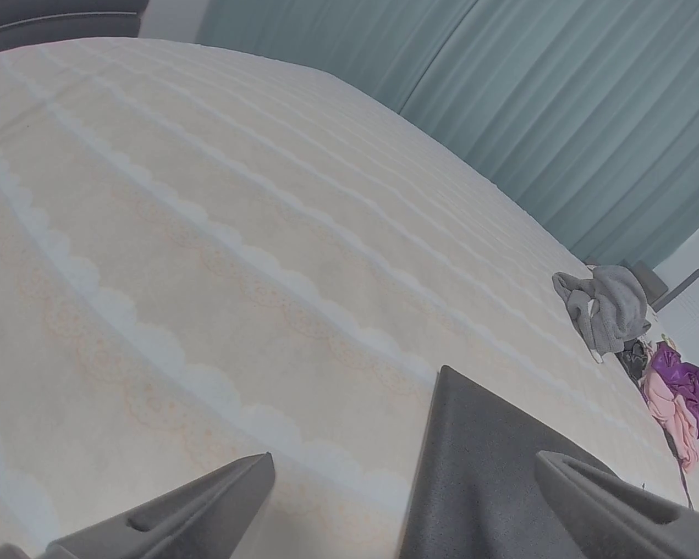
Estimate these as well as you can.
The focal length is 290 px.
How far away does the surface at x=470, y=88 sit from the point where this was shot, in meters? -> 1.210 meters.
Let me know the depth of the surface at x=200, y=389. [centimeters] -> 10.5 centimeters.
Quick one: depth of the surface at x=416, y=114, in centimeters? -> 137.3 centimeters.
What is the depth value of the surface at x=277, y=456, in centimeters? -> 9.8 centimeters.
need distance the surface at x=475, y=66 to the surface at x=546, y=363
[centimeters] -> 151.4 centimeters.
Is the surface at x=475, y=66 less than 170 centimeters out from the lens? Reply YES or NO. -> YES.
